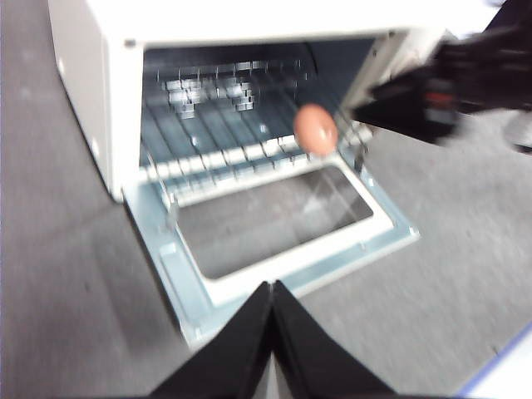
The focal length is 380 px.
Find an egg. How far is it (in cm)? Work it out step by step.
Position in the image: (315, 130)
Edges: (294, 129), (337, 129)
Apparent span = 337 - 294 = 43 px
Real span: about 4.9 cm
Depth = focal length * real span / apparent span = 380 * 4.9 / 43 = 43.3 cm
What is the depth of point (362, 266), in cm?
44.5
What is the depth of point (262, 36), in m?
0.294
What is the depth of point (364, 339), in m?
0.390
